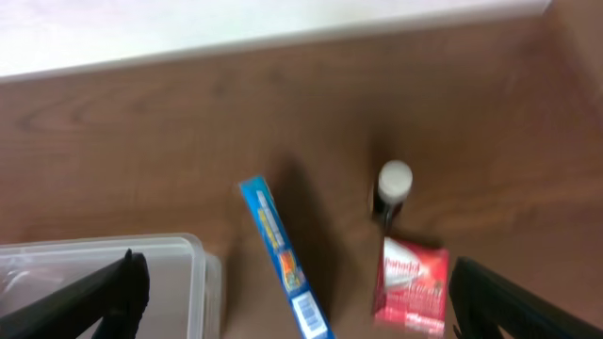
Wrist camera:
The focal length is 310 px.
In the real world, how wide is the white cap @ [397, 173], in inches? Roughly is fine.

1in

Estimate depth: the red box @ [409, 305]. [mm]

314mm

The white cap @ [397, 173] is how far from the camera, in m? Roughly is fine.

0.29m

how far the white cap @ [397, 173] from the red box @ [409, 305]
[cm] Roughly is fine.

14cm

